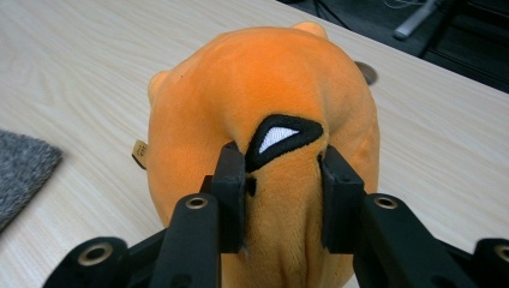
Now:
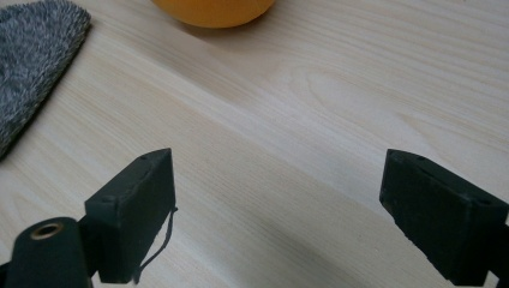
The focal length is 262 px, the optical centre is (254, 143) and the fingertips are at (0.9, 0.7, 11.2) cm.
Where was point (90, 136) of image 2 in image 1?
out of view
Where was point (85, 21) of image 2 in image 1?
[55, 158]
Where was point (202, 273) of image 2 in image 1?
out of view
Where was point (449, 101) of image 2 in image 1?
out of view
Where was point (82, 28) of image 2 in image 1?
[49, 166]
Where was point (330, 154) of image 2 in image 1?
out of view
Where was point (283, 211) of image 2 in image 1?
out of view
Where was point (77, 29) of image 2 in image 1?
[43, 169]
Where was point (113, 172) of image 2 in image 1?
out of view
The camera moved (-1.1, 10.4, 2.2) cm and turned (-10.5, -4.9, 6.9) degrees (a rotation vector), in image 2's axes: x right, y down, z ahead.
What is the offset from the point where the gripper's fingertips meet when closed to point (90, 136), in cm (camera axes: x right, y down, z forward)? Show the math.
Match in image 1: out of view, so can't triangulate
Depth ≈ 19.9 cm
Right of the camera = (x − centre x) × depth / focal length = (90 − 254) × 19.9 / 262 = -12.5 cm
Down from the camera = (y − centre y) × depth / focal length = (136 − 143) × 19.9 / 262 = -0.5 cm
Offset = (right, down, depth) − fingertips = (-12.5, -0.5, 19.9) − (0.9, 0.7, 11.2) = (-13.4, -1.2, 8.7) cm
Between the fingers? no
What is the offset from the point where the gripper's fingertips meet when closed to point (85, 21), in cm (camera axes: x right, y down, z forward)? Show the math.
Match in image 1: (55, 158)
Lens distortion: small
Corrected for the turn = (55, 158) rotated by (10.5, 4.9, -6.9) degrees = (89, 132)
Shift in y = 132 − 21 = 111 px
Pixels from centre = 132 − 143 = -11 px
Depth = (focal length × move down − pixels from centre × move ahead) / shift = (262 × 10.4 − (-11) × 2.2) / 111 = (2724.8 − (-24.2)) / 111 = 2749 / 111 = 24.8 cm
Right of the camera ≈ -16.1 cm
Down from the camera ≈ -11.7 cm
Offset = (right, down, depth) − fingertips = (-16.1, -11.7, 24.8) − (0.9, 0.7, 11.2) = (-17.0, -12.4, 13.6) cm
Between the fingers? no
